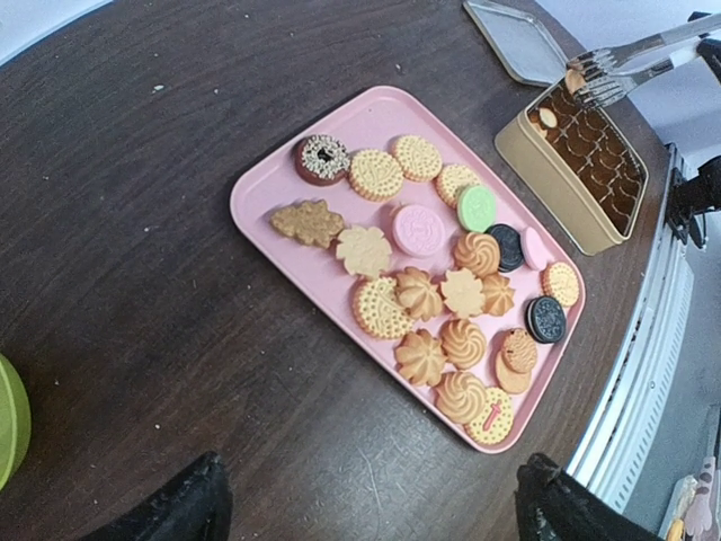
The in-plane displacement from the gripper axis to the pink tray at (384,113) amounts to 10 mm right and 94 mm up.
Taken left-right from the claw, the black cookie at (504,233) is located 120 mm right.
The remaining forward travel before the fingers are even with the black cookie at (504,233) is 264 mm.
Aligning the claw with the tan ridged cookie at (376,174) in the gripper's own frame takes 2 mm right and 42 mm up.
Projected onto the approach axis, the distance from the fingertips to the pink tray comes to 318 mm.
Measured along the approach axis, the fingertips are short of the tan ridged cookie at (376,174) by 255 mm.
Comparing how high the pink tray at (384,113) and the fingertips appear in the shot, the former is higher.
